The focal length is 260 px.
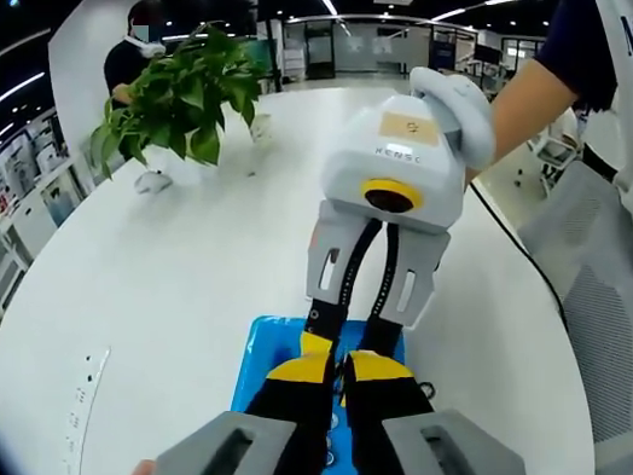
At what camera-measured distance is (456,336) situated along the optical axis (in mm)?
218

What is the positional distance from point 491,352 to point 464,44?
22.593 feet

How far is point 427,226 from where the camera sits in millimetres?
139

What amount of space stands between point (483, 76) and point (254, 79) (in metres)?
5.520

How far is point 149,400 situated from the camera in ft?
0.604

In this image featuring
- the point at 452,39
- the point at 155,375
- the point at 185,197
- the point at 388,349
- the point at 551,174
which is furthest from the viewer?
the point at 452,39

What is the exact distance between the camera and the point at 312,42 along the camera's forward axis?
5074mm

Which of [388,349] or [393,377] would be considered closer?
[393,377]

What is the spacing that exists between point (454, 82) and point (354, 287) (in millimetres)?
233

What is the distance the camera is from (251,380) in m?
0.174

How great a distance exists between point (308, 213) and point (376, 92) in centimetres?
116.9

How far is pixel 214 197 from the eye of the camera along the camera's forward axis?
0.471 meters

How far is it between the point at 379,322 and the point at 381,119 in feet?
0.366

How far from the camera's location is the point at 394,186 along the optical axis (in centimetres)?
10.1

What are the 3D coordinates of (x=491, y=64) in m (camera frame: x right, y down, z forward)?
(3.185, -3.288, 3.106)

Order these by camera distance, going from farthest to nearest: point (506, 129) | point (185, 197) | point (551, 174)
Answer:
point (551, 174), point (185, 197), point (506, 129)

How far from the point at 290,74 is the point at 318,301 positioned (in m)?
7.017

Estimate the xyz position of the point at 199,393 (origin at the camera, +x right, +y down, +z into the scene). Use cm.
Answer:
(-11.8, 15.1, 19.7)

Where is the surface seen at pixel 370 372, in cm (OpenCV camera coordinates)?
(2.0, 5.1, 8.5)

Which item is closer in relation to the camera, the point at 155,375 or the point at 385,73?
the point at 155,375

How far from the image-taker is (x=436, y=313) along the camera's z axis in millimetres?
242

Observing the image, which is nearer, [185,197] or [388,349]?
[388,349]

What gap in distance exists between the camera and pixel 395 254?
0.495ft
